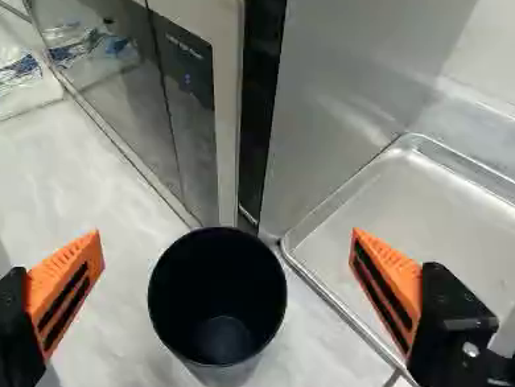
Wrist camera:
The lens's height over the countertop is 37.2 cm.
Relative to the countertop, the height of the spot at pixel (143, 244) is 0.0 cm.
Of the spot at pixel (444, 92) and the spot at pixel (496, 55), the spot at pixel (444, 92) is lower.
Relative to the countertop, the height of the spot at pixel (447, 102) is 5.5 cm.
